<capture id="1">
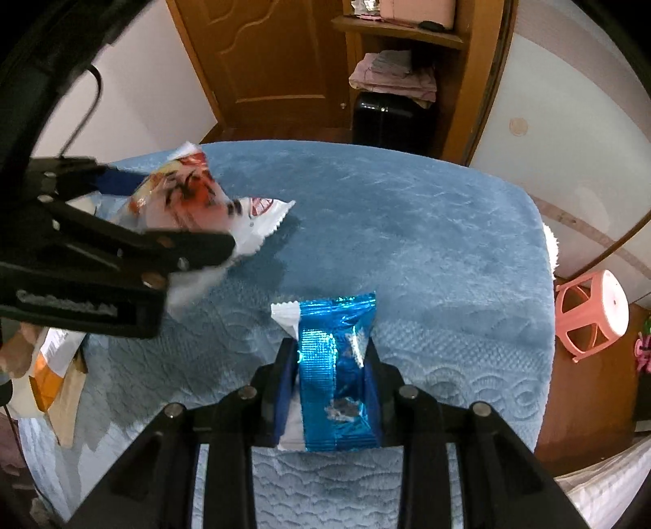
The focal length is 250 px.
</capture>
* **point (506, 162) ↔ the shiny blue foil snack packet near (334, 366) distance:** 65.4 cm
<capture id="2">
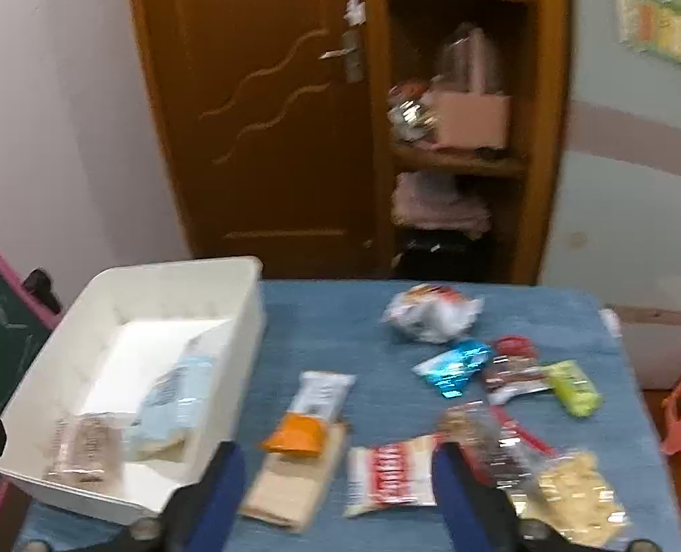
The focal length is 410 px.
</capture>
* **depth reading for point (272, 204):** 161.4 cm
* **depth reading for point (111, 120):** 115.9 cm
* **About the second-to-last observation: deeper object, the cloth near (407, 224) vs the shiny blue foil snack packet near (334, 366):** The cloth
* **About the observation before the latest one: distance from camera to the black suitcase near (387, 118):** 64.7 cm
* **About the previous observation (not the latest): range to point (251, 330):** 12.8 cm
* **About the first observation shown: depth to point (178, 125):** 95.1 cm
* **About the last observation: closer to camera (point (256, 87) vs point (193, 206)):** Point (256, 87)
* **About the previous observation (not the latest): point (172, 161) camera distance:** 10.6 cm
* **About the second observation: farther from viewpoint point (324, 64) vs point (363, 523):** Point (324, 64)
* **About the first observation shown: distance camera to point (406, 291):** 12.8 cm
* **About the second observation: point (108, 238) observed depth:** 119.9 cm
